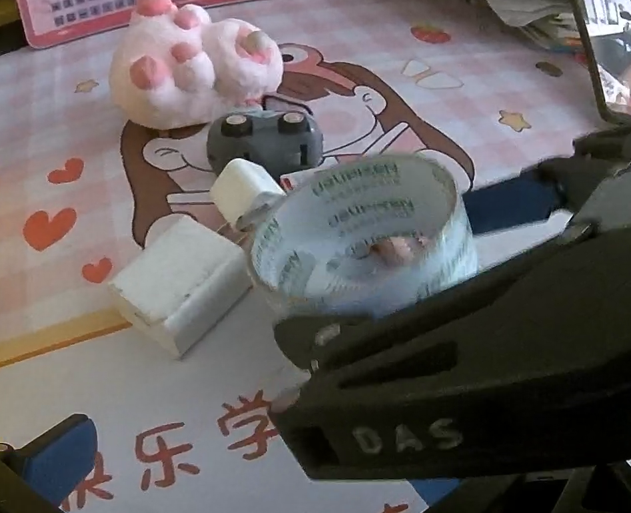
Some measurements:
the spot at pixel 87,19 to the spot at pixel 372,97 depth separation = 2.5 in
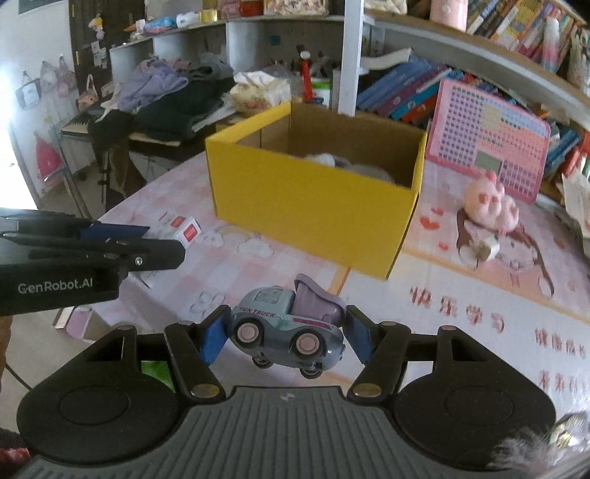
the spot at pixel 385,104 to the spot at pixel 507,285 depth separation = 13.4 in
